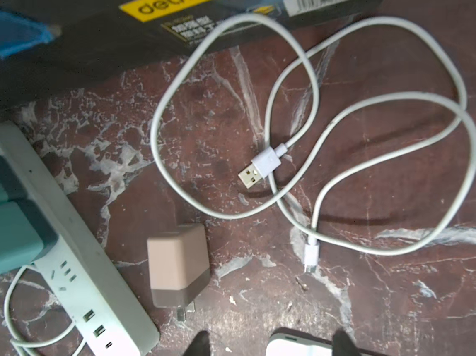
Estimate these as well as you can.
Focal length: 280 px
Input: Sorting the image centre and the teal charger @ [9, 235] by x ascending, which comes first, the centre or the object?
Output: The object.
Input: I want to add a text label beside the teal charger on its side facing the gripper. Should it go to the right or left of the teal charger?
Output: Right.
Input: Where, left or right, would the power strip be in a left-right mirrored copy of the picture?
Output: Right.
Input: If someone viewed this photo upside down, would the power strip look lower than the teal charger to them?
Output: No.
Input: If this photo were rotated a full 360 degrees, would the white USB plug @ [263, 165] end up to the left or right of the power strip?
Output: Right.
